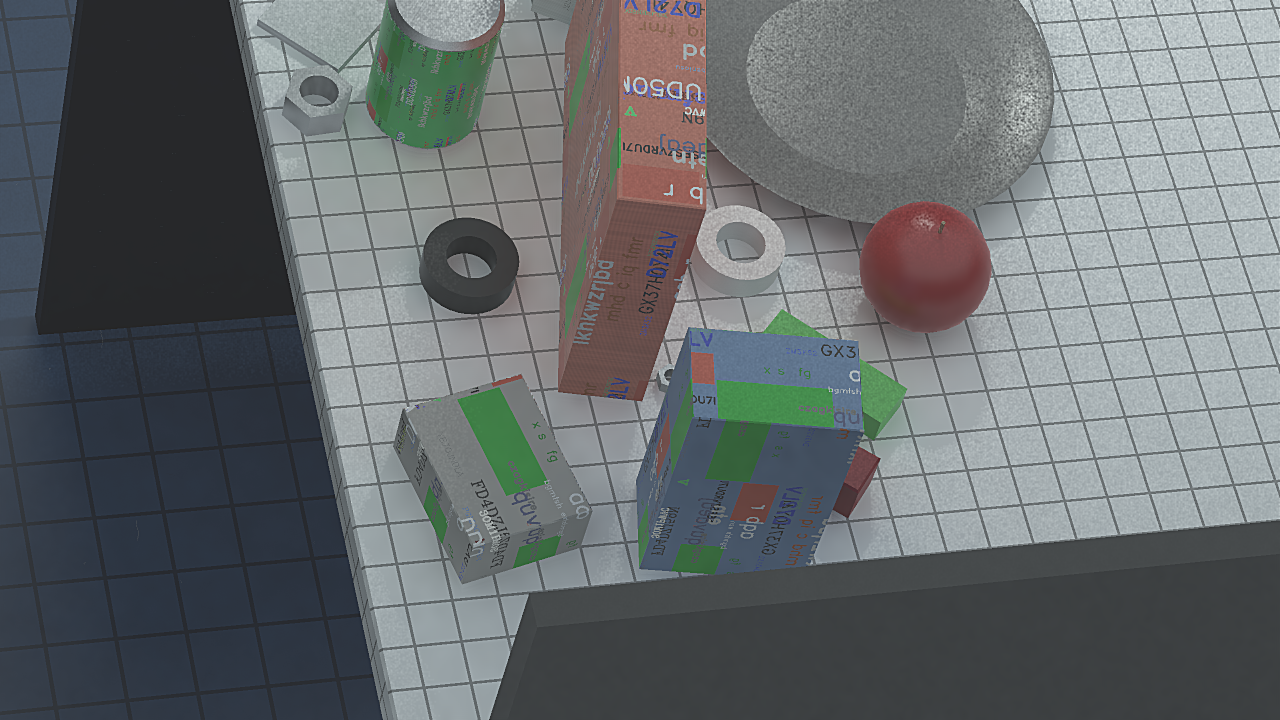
dist the can located at column 432, row 69 to the box located at column 628, row 185?
approx 0.23 m

How far is point column 112, row 626 located from point column 972, row 69?
The distance is about 1.03 m.

how far away is the box located at column 628, row 185 from the camera in this shot
Close to 2.66 m.

how far away is point column 972, row 69 from the camera in this shot
About 3.01 m.

What distance is there between point column 188, row 609 and point column 151, row 90?
I get 0.44 m.

I need the actual distance from point column 314, row 51 to point column 674, row 357, not the on-screen one.
That's roughly 0.31 m.

